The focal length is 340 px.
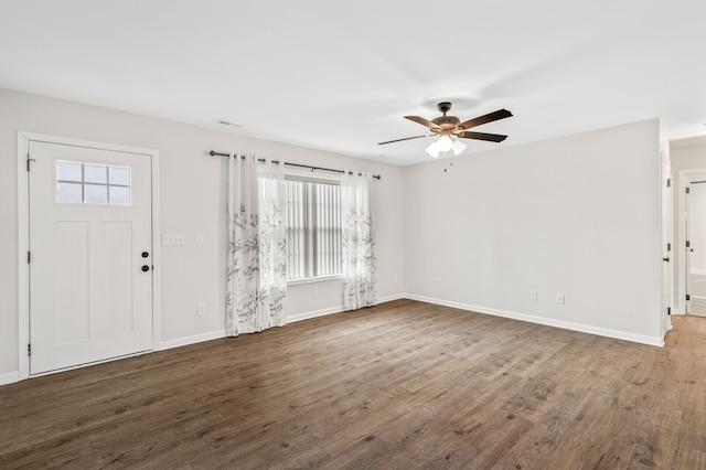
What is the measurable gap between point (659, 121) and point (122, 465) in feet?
18.9

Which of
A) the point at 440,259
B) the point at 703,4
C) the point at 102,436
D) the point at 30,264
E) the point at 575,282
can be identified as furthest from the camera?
the point at 440,259

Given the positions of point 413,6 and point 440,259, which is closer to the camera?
point 413,6

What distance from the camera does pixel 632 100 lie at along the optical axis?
3.35 metres

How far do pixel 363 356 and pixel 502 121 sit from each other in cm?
310

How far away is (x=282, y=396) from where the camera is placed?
280 centimetres

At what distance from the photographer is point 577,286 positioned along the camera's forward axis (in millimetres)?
4496

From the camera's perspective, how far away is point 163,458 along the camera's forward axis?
204 cm

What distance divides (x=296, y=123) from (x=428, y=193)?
10.1 feet

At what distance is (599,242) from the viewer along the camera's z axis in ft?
14.1

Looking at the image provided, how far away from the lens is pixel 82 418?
2494mm

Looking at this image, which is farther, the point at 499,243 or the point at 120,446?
the point at 499,243

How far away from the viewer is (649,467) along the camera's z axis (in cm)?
195

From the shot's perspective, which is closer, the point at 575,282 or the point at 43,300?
the point at 43,300

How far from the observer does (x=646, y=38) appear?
7.42ft

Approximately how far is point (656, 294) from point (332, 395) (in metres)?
3.85

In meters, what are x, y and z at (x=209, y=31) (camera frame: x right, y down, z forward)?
(-0.93, -1.31, 2.20)

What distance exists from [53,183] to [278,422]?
10.1ft

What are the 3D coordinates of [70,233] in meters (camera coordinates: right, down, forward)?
(-2.77, -0.02, 3.36)

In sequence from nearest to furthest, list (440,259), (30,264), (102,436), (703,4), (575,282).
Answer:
(703,4), (102,436), (30,264), (575,282), (440,259)

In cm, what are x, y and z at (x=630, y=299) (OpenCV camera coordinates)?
(331, 77, 409)

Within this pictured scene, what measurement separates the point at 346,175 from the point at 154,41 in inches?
142

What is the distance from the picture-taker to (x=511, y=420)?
242 cm
